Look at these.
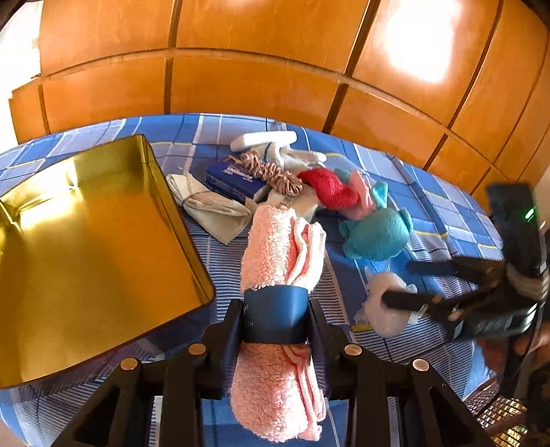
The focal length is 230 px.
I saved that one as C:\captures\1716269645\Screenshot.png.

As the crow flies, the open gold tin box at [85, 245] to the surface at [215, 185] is 174 mm.
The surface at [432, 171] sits 631 mm from the camera.
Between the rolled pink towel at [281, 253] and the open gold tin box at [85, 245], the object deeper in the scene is the open gold tin box.
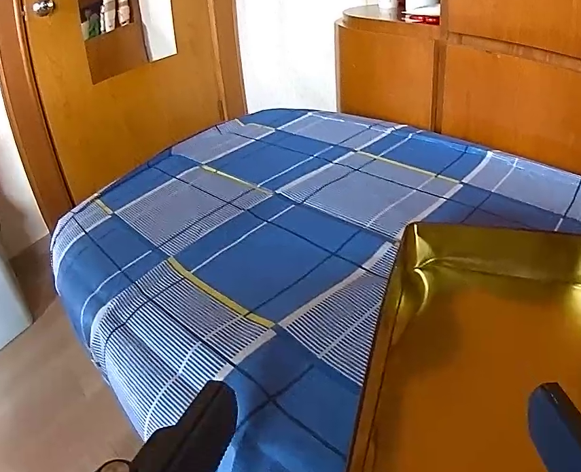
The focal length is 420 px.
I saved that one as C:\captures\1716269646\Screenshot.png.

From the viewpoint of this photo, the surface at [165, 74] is 1570 mm away.
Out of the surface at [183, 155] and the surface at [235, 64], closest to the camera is the surface at [183, 155].
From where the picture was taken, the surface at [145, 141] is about 1619 mm away.
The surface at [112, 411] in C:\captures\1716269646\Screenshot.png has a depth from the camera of 887 mm.
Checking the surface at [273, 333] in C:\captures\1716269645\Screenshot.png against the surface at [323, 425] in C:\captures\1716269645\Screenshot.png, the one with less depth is the surface at [273, 333] in C:\captures\1716269645\Screenshot.png.
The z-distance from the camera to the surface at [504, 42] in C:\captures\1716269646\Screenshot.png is 491 mm.
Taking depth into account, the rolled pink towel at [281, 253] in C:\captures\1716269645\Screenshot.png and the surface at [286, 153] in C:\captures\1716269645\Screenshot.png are 236 mm apart.
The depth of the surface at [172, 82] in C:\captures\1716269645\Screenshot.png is 387 mm.
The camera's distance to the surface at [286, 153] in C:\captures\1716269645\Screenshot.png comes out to 316 mm.
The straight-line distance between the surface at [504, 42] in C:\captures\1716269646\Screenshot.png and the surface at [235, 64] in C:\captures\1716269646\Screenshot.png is 1479 mm.
